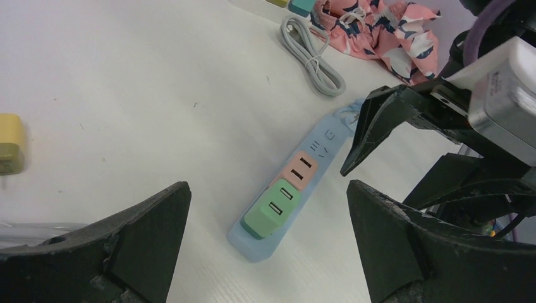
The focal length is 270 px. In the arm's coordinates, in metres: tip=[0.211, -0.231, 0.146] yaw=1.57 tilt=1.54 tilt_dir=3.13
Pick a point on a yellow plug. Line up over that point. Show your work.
Yellow plug: at (12, 129)
Spot straight below the gripper: (212, 257)
Gap right in the image ≈ -0.177 m
Gap up in the image ≈ 0.070 m
Image right, in the arm's axes = (cos(yaw), sin(yaw)) = (cos(1.57), sin(1.57)) = (0.001, 1.000)
Image up, in the arm's axes = (-sin(yaw), cos(yaw)) = (-1.000, 0.001)
Move = gap right * image right + gap up * image up = -0.177 * (0.001, 1.000) + 0.070 * (-1.000, 0.001) = (-0.070, -0.177) m
Goal = tip + move = (0.211, -0.231) + (-0.070, -0.177) = (0.141, -0.408) m
Distance to move = sqrt((-0.070)^2 + (-0.177)^2) = 0.190 m
Lined up before moving (within 0.02 m)? 0.190 >= 0.02, so no
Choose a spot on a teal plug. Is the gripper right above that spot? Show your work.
Teal plug: at (267, 216)
Spot straight below the gripper: (212, 257)
Gap right in the image ≈ 0.025 m
Gap up in the image ≈ 0.015 m
Image right, in the arm's axes = (cos(yaw), sin(yaw)) = (cos(1.57), sin(1.57)) = (0.001, 1.000)
Image up, in the arm's axes = (-sin(yaw), cos(yaw)) = (-1.000, 0.001)
Move = gap right * image right + gap up * image up = 0.025 * (0.001, 1.000) + 0.015 * (-1.000, 0.001) = (-0.015, 0.025) m
Goal = tip + move = (0.211, -0.231) + (-0.015, 0.025) = (0.196, -0.206) m
Distance to move = sqrt((-0.015)^2 + 0.025^2) = 0.029 m
Lined up (within 0.02 m)? 0.029 >= 0.02, so no
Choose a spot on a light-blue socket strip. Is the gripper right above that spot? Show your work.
Light-blue socket strip: at (324, 140)
Spot straight below the gripper: (212, 257)
Gap right in the image ≈ 0.119 m
Gap up in the image ≈ 0.151 m
Image right, in the arm's axes = (cos(yaw), sin(yaw)) = (cos(1.57), sin(1.57)) = (0.001, 1.000)
Image up, in the arm's axes = (-sin(yaw), cos(yaw)) = (-1.000, 0.001)
Move = gap right * image right + gap up * image up = 0.119 * (0.001, 1.000) + 0.151 * (-1.000, 0.001) = (-0.151, 0.119) m
Goal = tip + move = (0.211, -0.231) + (-0.151, 0.119) = (0.060, -0.112) m
Distance to move = sqrt((-0.151)^2 + 0.119^2) = 0.192 m
Lined up (within 0.02 m)? 0.192 >= 0.02, so no
